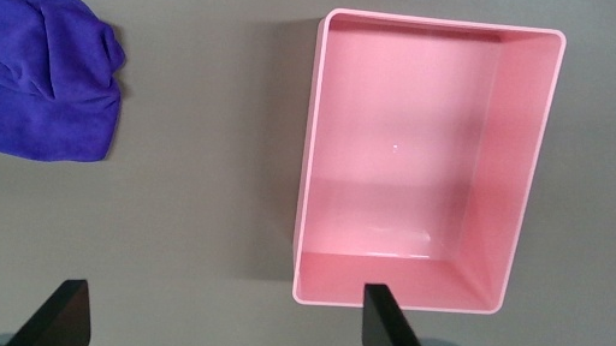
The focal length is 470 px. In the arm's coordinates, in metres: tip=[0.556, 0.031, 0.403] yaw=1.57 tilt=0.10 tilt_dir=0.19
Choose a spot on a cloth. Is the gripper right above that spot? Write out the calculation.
Cloth: at (48, 97)
Going straight down, the gripper lands at: (242, 101)
Gap right in the image ~ -0.210 m
Gap up in the image ~ 0.016 m
Image right, in the arm's axes = (cos(yaw), sin(yaw)) = (cos(1.57), sin(1.57)) = (0.001, 1.000)
Image up, in the arm's axes = (-sin(yaw), cos(yaw)) = (-1.000, 0.001)
Move = gap right * image right + gap up * image up = -0.210 * (0.001, 1.000) + 0.016 * (-1.000, 0.001) = (-0.016, -0.210) m
Goal = tip + move = (0.556, 0.031) + (-0.016, -0.210) = (0.540, -0.179) m
Distance to move = sqrt((-0.016)**2 + (-0.210)**2) = 0.211 m
Lined up (within 0.02 m)? 0.211 >= 0.02, so no
